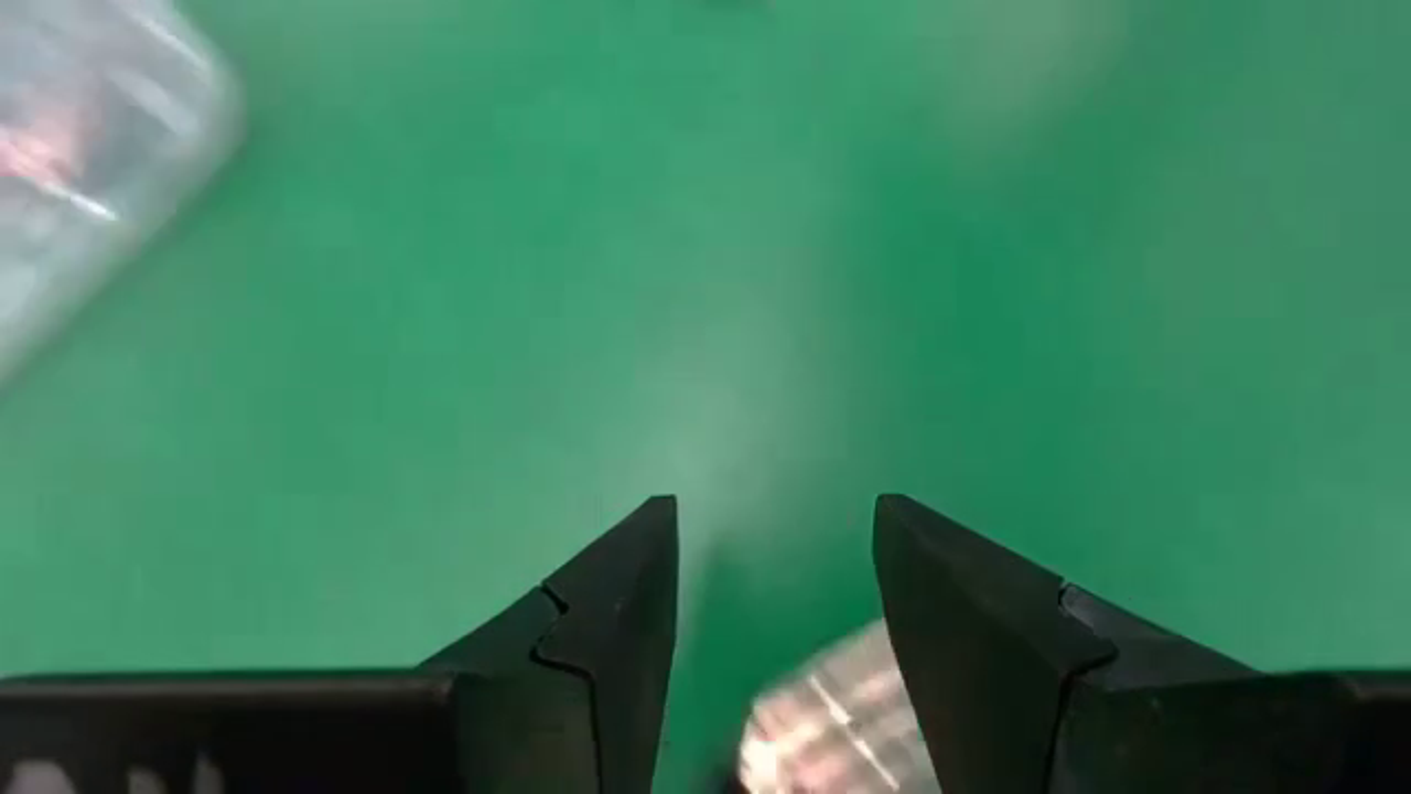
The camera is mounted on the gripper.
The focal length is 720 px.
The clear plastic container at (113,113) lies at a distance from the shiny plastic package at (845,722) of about 8 inches.
